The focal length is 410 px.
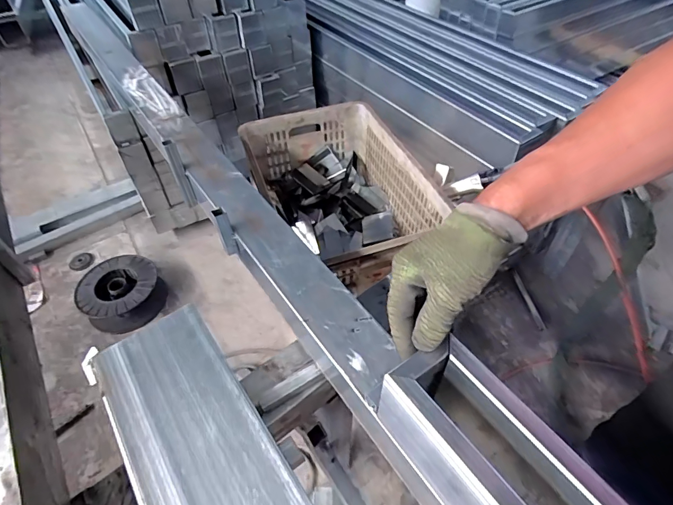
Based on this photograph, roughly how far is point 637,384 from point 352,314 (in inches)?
44.88

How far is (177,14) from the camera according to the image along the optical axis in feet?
3.892

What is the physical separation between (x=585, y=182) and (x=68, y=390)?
1.394m

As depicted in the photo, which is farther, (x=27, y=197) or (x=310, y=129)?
(x=27, y=197)

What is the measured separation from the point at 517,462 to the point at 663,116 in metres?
0.340

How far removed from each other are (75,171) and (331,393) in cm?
185.8

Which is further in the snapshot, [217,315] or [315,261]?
[217,315]

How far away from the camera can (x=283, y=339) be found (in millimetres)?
1351

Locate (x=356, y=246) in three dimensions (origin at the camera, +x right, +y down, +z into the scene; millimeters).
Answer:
(52, -15, 1042)

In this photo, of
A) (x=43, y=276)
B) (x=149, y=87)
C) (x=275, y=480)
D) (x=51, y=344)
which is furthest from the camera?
(x=43, y=276)

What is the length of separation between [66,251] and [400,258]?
5.341ft

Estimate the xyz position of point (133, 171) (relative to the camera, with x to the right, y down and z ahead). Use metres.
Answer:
(-0.665, -0.267, 1.359)

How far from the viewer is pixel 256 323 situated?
1371mm

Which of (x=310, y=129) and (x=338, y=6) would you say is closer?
(x=310, y=129)

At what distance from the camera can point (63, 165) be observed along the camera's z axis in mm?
1911

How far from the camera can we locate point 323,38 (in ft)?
4.844

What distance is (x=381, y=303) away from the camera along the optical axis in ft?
2.146

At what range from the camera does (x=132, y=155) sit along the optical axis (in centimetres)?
133.0

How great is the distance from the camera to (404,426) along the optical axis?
0.381 m

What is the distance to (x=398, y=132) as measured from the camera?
163.3 cm

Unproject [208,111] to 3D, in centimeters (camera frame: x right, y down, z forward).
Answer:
(-42.8, -47.4, 138.4)

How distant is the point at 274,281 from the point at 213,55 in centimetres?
102.3

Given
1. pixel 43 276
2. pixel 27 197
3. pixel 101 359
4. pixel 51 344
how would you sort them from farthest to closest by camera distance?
1. pixel 27 197
2. pixel 43 276
3. pixel 51 344
4. pixel 101 359
